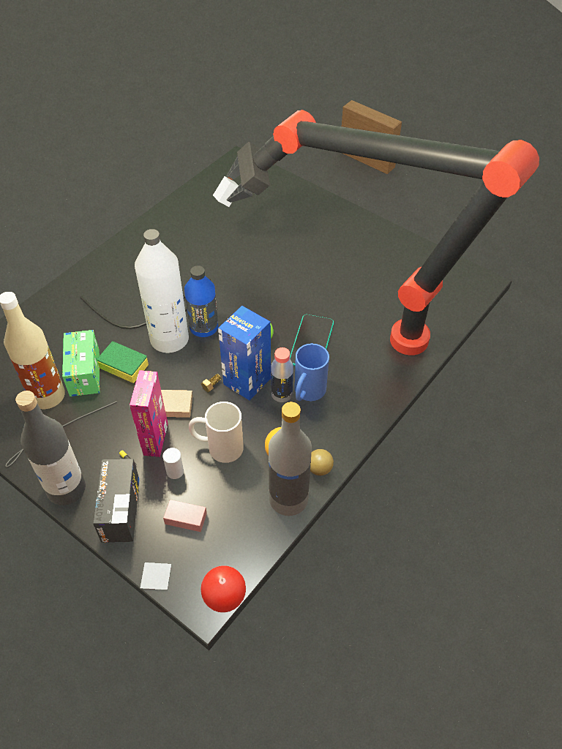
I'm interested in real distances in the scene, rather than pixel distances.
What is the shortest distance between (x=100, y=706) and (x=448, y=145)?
1.60 metres

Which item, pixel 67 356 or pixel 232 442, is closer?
pixel 232 442

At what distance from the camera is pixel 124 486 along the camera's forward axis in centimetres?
138.0

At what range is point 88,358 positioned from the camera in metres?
1.57

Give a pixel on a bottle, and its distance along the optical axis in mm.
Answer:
(162, 295), 1531 mm

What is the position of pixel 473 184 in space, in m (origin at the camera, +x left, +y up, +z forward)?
(-0.835, 0.822, 3.235)

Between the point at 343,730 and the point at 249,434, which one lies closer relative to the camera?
the point at 249,434

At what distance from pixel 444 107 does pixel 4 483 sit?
2639mm

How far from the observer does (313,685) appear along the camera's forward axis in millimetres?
1965

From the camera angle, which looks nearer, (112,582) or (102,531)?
(102,531)

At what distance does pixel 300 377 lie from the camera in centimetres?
151.9

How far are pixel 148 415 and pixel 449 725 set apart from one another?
1.18 m

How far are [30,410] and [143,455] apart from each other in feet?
1.06

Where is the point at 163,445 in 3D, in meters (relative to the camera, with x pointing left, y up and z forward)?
(0.240, -0.144, 1.528)

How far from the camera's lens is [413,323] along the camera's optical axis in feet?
5.30

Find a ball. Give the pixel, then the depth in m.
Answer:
[321, 462], 1.448 m

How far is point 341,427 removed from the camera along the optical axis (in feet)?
5.11

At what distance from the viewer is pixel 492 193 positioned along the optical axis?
4.111 ft

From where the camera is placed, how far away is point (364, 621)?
6.790 ft
